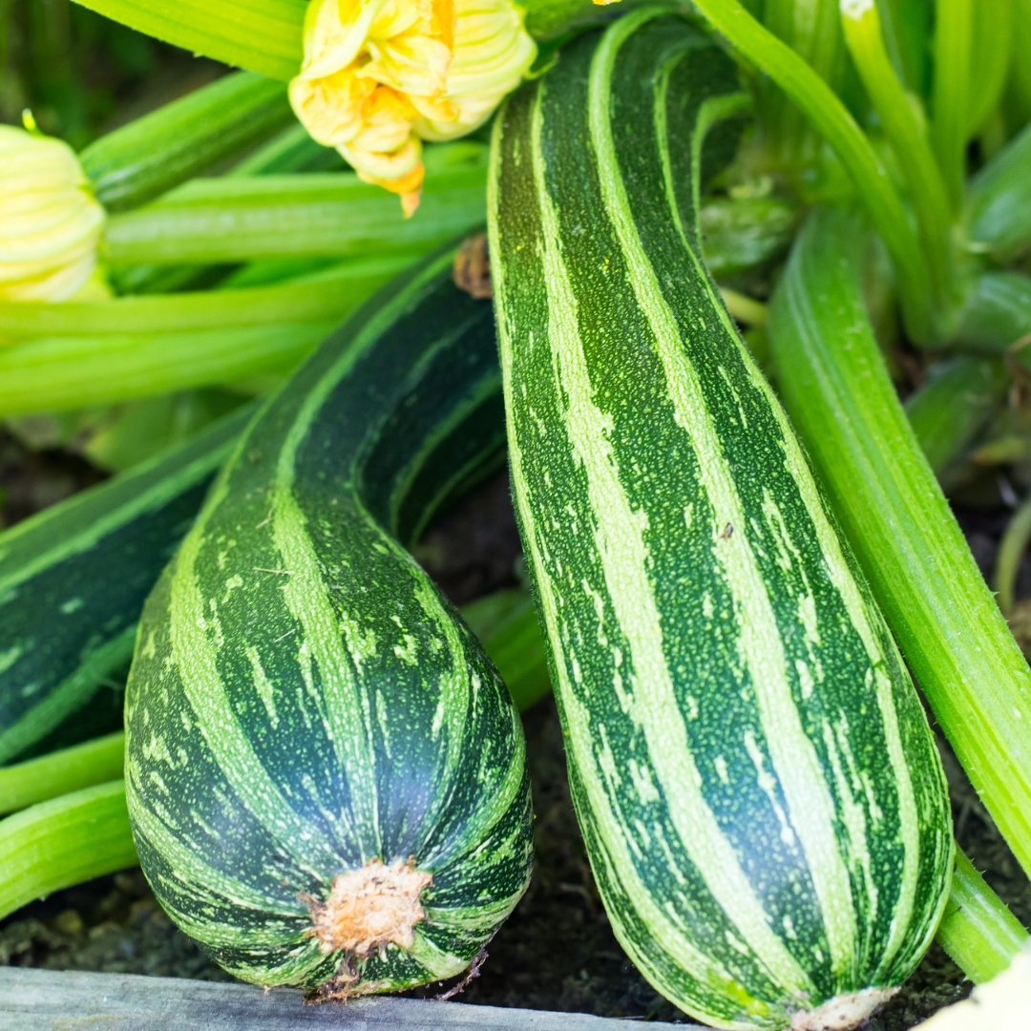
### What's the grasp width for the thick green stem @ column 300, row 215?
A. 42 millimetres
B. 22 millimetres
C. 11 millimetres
B

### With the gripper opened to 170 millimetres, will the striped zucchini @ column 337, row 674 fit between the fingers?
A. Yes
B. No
A

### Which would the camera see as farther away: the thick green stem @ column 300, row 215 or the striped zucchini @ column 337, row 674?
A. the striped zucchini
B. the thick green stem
B

